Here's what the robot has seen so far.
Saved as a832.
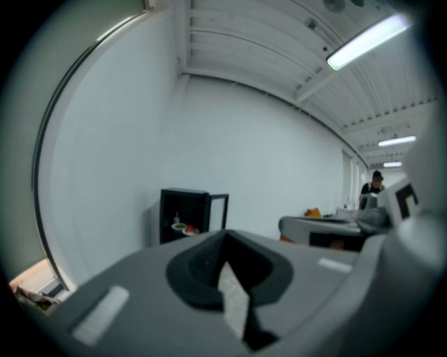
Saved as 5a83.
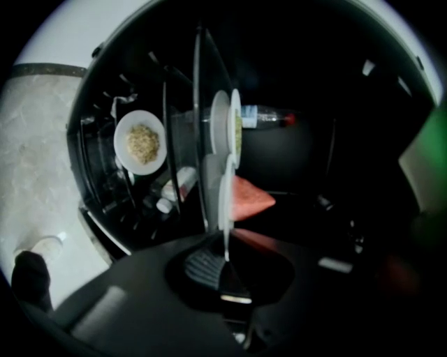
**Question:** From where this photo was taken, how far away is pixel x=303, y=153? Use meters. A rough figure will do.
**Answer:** Along the camera's viewing axis, pixel x=303, y=153 is 0.3 meters out.

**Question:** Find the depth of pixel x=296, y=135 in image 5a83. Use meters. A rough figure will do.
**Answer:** Looking through the camera, pixel x=296, y=135 in image 5a83 is about 0.3 meters away.

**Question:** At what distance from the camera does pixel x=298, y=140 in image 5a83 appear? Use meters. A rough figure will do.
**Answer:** The depth of pixel x=298, y=140 in image 5a83 is 0.3 meters.

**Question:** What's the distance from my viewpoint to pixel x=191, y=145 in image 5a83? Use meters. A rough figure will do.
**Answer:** The distance from the camera to pixel x=191, y=145 in image 5a83 is 0.4 meters.

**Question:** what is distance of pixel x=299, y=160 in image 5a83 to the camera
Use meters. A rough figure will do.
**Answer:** Pixel x=299, y=160 in image 5a83 has a depth from the camera of 0.3 meters.

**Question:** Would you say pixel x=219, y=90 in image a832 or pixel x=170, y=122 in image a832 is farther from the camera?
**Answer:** Measured from the camera, the farther of pixel x=219, y=90 in image a832 and pixel x=170, y=122 in image a832 is pixel x=219, y=90 in image a832.

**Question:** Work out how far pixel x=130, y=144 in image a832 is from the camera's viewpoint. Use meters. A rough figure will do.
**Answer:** The image puts pixel x=130, y=144 in image a832 at a depth of 0.6 meters.

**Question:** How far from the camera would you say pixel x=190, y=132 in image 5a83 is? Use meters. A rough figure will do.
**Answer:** From the lens, pixel x=190, y=132 in image 5a83 is about 0.3 meters away.

